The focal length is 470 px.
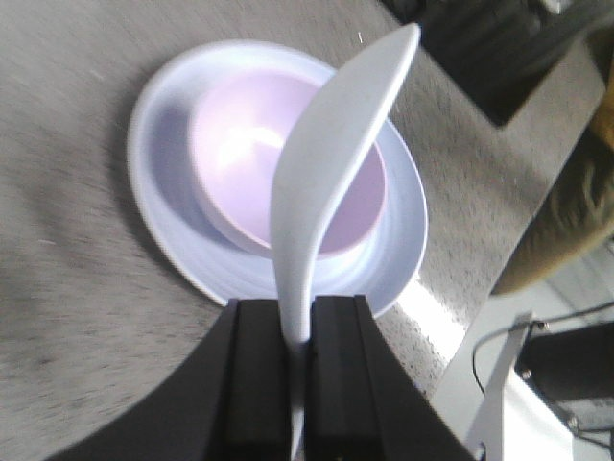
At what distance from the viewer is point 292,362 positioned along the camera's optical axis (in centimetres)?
9.6

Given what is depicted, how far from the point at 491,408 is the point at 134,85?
433 millimetres

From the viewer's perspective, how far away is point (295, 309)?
0.322ft

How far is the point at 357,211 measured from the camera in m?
0.313

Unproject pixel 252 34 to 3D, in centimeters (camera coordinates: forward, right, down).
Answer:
(42.9, -3.9, -16.0)

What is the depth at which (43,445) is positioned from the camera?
0.771 feet

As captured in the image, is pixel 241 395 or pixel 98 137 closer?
pixel 241 395

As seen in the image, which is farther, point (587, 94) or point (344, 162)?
point (587, 94)

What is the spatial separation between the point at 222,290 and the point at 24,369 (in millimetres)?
108

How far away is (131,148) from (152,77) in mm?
85

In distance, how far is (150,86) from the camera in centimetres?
35.0

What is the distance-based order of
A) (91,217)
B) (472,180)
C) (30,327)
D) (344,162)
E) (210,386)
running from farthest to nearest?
(472,180) → (91,217) → (30,327) → (344,162) → (210,386)

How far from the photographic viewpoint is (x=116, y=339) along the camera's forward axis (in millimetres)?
269

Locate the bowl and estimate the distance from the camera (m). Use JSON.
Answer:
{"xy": [241, 144], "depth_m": 0.351}

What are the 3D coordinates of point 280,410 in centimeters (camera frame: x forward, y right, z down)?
(8.0, -0.3, 3.3)

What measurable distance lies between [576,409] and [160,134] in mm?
463

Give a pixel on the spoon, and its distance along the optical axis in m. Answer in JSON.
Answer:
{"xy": [326, 163], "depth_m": 0.105}

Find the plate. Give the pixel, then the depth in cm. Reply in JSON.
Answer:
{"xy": [164, 144], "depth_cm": 31.7}

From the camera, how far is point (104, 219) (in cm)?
29.4

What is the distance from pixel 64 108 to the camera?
314mm
